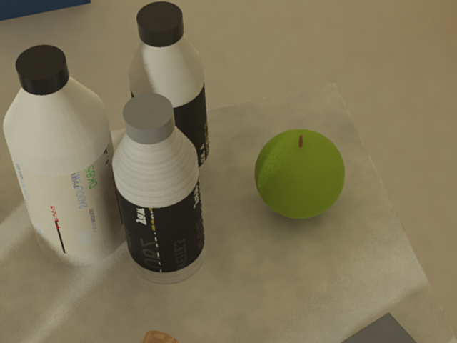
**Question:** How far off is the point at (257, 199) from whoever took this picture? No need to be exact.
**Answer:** The distance from the camera to the point at (257, 199) is 720 millimeters.

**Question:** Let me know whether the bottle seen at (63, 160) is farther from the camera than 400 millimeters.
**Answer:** yes

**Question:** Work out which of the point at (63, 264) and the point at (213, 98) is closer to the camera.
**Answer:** Between the point at (63, 264) and the point at (213, 98), the lens is nearest to the point at (63, 264).

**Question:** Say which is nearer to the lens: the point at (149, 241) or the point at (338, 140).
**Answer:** Comparing the point at (149, 241) with the point at (338, 140), the nearer to the camera is the point at (149, 241).

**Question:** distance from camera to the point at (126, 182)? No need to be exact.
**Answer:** From the viewpoint of this photo, the point at (126, 182) is 600 millimeters away.

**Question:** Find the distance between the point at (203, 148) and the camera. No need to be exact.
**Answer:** In camera coordinates, the point at (203, 148) has a depth of 713 millimeters.

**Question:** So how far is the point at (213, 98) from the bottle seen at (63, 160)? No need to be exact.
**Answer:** The estimated distance from the bottle seen at (63, 160) to the point at (213, 98) is 1298 millimeters.

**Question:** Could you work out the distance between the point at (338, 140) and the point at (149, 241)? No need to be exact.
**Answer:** The segment joining the point at (338, 140) and the point at (149, 241) has a length of 193 millimeters.

